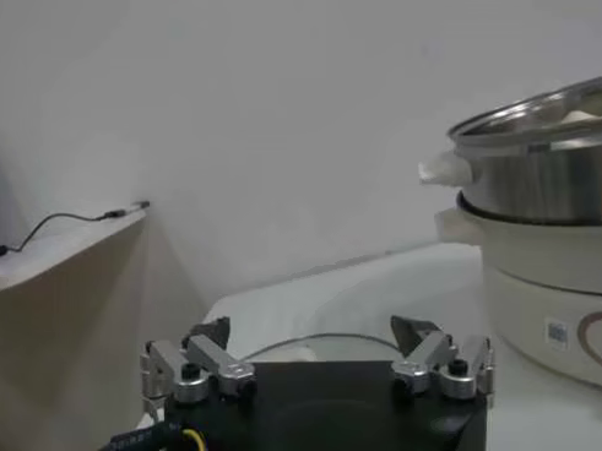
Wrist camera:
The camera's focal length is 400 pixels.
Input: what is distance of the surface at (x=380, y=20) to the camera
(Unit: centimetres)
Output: 64.4 centimetres.
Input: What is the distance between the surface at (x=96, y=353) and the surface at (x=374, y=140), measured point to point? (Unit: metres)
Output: 0.724 metres.
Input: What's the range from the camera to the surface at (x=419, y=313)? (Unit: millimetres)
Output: 522 millimetres.
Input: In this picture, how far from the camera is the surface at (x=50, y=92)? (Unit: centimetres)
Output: 71.3 centimetres.
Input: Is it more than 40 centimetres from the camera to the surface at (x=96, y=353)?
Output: Yes.
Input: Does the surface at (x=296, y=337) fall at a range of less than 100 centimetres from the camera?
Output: Yes.
